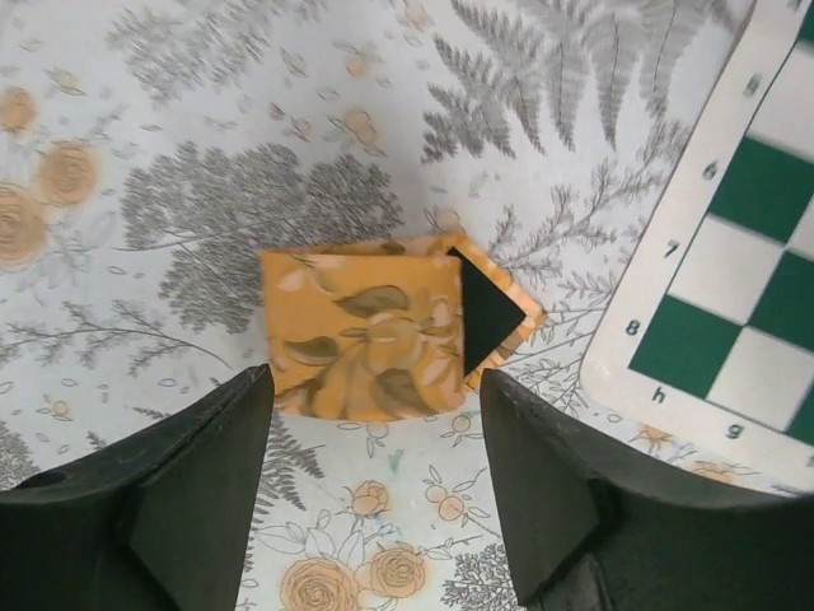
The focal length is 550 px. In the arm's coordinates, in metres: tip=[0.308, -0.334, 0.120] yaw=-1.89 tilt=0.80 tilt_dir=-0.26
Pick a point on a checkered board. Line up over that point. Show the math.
Checkered board: pixel (752, 350)
Going straight down, the gripper lands at: (380, 353)
Offset right in the image ≈ 0.161 m
Offset up in the image ≈ -0.005 m
Image right, in the arm's axes = (cos(yaw), sin(yaw)) = (cos(-1.89), sin(-1.89)) = (-0.314, -0.949)
Image up, in the arm's axes = (-sin(yaw), cos(yaw)) = (0.949, -0.314)
Move = offset right * image right + offset up * image up = 0.161 * (-0.314, -0.949) + (-0.005) * (0.949, -0.314) = (-0.055, -0.151) m
New position = tip + move = (0.308, -0.334) + (-0.055, -0.151) = (0.253, -0.485) m
Length of the move = sqrt((-0.055)^2 + (-0.151)^2) = 0.161 m
Lined up to begin with (within 0.02 m)? 0.161 >= 0.02, so no
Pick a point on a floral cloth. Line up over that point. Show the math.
Floral cloth: pixel (93, 147)
Going straight down, the gripper lands at: (380, 353)
Offset right in the image ≈ -0.140 m
Offset up in the image ≈ 0.087 m
Image right, in the arm's axes = (cos(yaw), sin(yaw)) = (cos(-1.89), sin(-1.89)) = (-0.314, -0.949)
Image up, in the arm's axes = (-sin(yaw), cos(yaw)) = (0.949, -0.314)
Move = offset right * image right + offset up * image up = -0.140 * (-0.314, -0.949) + 0.087 * (0.949, -0.314) = (0.127, 0.106) m
New position = tip + move = (0.308, -0.334) + (0.127, 0.106) = (0.435, -0.228) m
Length of the move = sqrt(0.127^2 + 0.106^2) = 0.165 m
Lined up to begin with (within 0.02 m)? 0.165 >= 0.02, so no
